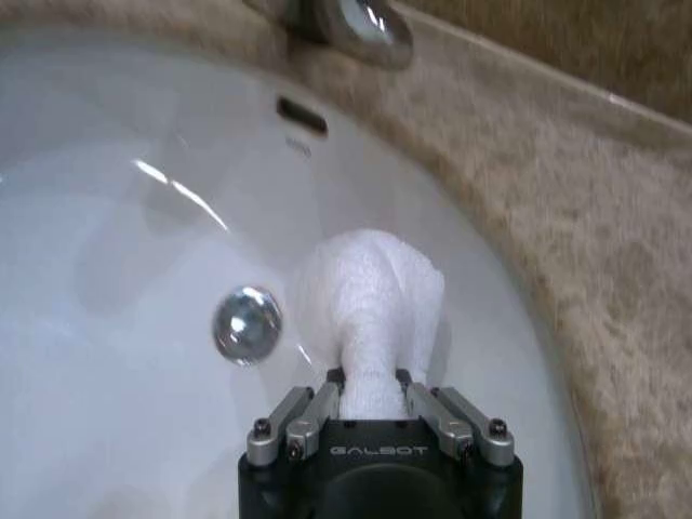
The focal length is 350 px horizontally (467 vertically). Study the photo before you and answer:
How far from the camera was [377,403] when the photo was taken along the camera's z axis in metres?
0.166

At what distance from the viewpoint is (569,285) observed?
0.196m

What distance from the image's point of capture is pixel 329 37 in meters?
0.267

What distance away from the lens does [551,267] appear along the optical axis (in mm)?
199
